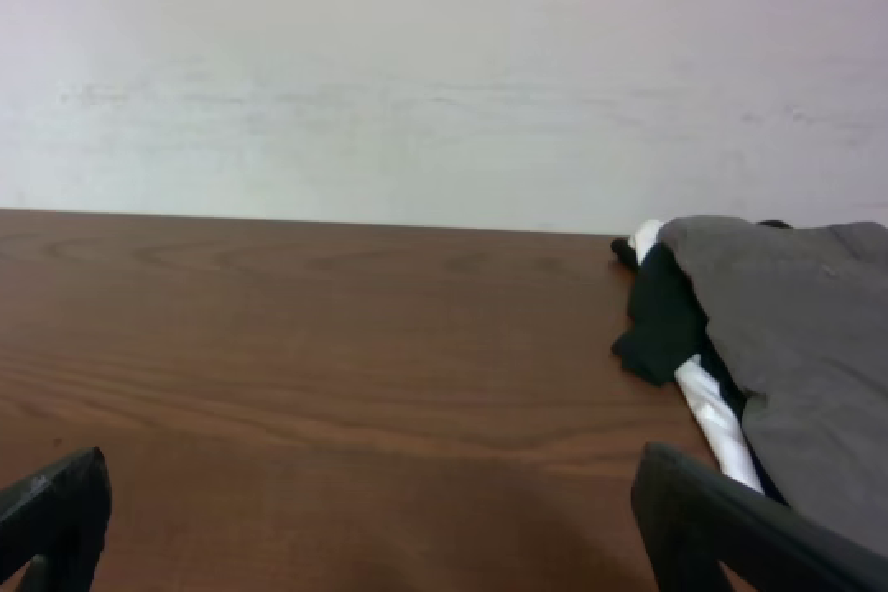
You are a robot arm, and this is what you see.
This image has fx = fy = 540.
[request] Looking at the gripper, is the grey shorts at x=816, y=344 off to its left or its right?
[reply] right
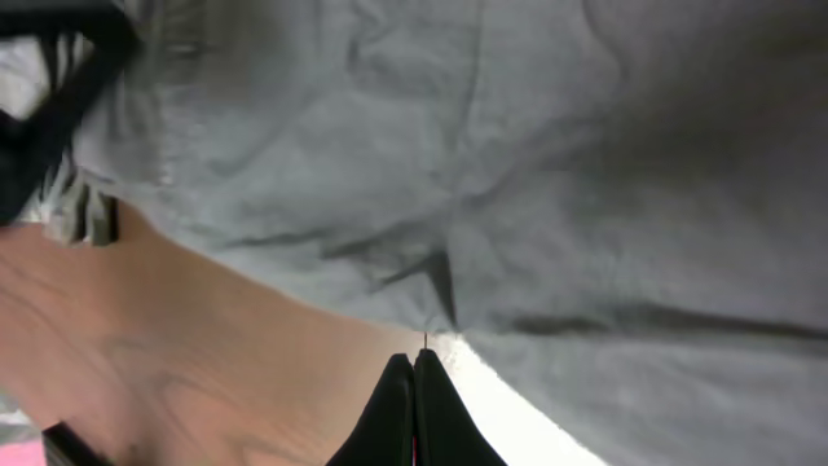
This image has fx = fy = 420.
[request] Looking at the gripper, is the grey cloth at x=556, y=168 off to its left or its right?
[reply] right
